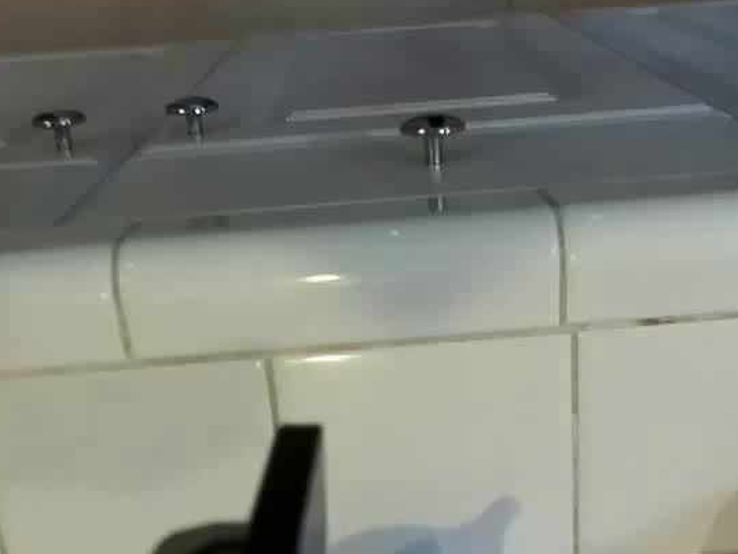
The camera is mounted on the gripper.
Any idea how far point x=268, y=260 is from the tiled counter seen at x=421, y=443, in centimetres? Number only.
9.1
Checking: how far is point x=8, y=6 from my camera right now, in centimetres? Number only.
115.1
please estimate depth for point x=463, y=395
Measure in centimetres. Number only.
36.8
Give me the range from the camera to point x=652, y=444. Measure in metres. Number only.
0.376
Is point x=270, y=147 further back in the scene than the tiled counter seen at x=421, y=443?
yes
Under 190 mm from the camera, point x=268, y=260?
no
